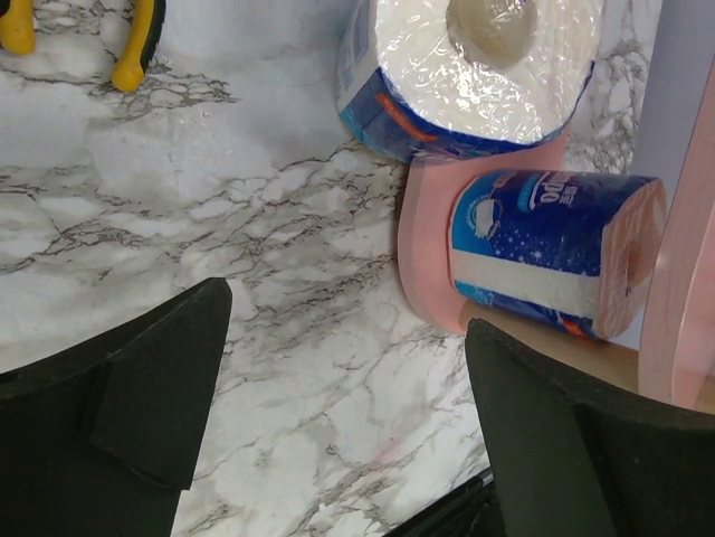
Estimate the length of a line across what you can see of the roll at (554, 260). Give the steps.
Real size: about 9.6 cm
Opposite edges: (550, 324), (561, 172)
Apparent size = sqrt((561 - 550)^2 + (324 - 172)^2) = 152 px
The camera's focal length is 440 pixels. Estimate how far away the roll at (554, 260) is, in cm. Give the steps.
Depth = focal length * real size / apparent size = 440 * 9.6 / 152 = 27.8 cm
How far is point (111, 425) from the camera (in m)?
0.08
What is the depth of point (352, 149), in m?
0.29
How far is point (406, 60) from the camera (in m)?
0.17
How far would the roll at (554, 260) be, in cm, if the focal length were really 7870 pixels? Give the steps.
Depth = focal length * real size / apparent size = 7870 * 9.6 / 152 = 497.1 cm
